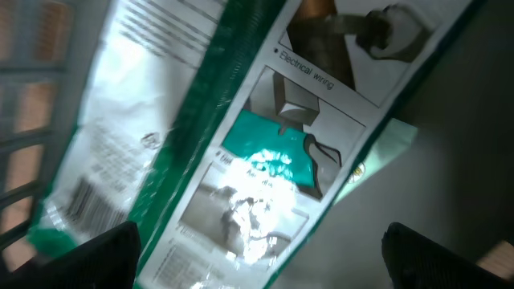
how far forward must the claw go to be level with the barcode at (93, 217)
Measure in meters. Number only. 0.039
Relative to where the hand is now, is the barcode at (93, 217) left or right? left
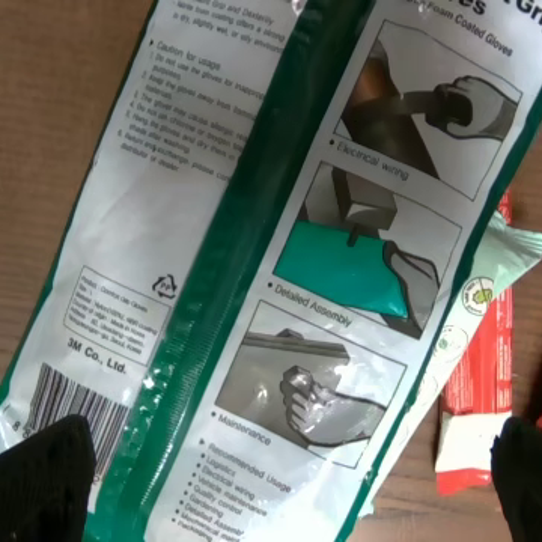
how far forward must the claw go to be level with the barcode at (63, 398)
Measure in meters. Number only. 0.056
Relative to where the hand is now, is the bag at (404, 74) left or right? right
